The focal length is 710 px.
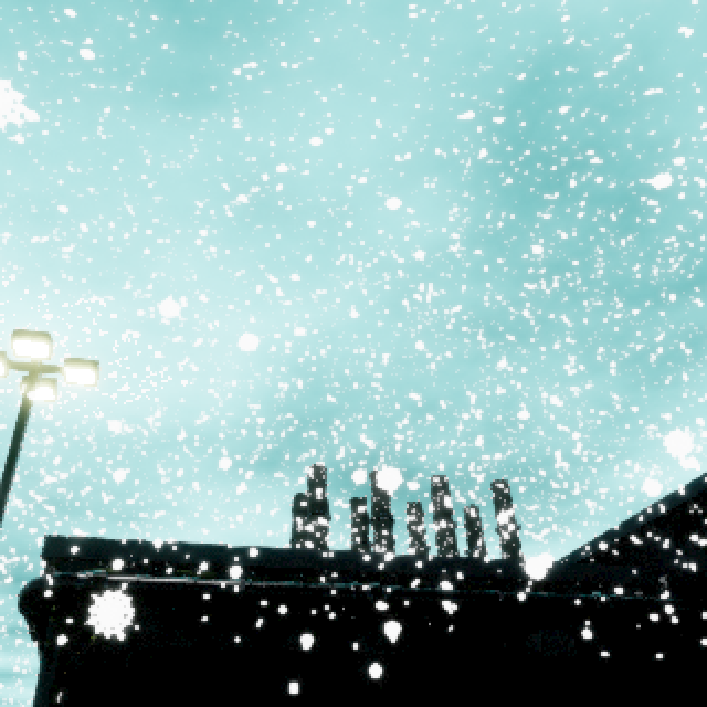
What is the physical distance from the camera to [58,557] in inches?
1002

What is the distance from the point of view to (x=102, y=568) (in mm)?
26483

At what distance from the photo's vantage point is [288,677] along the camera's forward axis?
9743 millimetres

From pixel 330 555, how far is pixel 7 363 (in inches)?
616

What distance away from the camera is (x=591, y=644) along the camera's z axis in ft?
70.3

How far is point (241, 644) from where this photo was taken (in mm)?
26615

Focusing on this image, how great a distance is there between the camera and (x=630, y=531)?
137 feet

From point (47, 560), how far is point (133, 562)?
301 cm

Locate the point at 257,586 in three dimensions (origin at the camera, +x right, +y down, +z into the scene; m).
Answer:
(-3.58, 8.26, 26.19)

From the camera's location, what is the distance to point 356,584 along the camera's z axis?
27.4 meters

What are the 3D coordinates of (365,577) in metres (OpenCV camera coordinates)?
(0.34, 8.66, 28.76)

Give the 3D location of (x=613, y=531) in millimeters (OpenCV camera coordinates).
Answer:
(14980, 10173, 43284)

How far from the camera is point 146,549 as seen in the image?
86.4 feet

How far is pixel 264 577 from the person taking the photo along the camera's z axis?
91.8 feet
